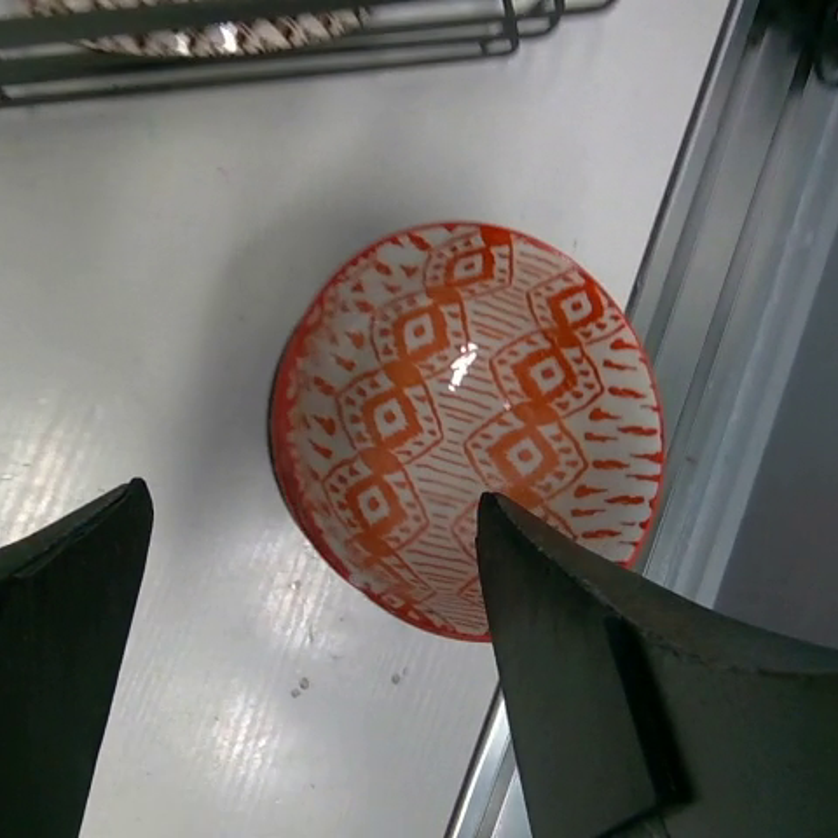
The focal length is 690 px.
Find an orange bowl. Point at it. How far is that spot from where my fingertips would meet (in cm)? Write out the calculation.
Where the fingertips would meet: pixel (312, 504), depth ≈ 14.9 cm
Orange bowl: pixel (460, 365), depth ≈ 23.5 cm
Forward = object depth - fingertip depth = 23.5 - 14.9 = 8.6 cm
Right of the fingertips ≈ 4.7 cm
Down from the fingertips ≈ -3.7 cm
Distance = √(forward² + right² + down²) = √(8.6² + 4.7² + (-3.7)²) = 10.5 cm
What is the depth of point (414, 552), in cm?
21.6
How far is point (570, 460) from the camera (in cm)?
22.6
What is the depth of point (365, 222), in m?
0.276
